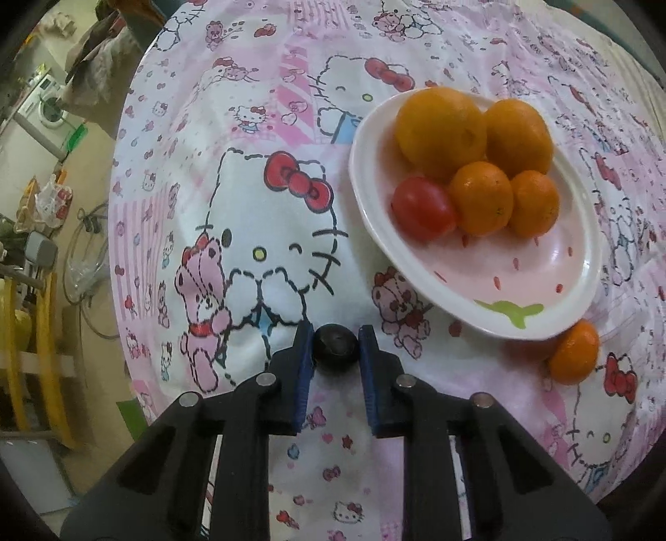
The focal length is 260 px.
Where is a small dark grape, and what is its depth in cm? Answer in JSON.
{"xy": [335, 346], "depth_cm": 11.0}
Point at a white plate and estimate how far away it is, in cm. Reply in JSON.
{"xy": [552, 266], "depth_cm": 13.1}
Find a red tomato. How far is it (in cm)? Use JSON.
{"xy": [423, 209], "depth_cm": 12.4}
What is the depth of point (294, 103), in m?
0.16
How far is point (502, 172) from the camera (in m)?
0.12
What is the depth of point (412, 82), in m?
0.18
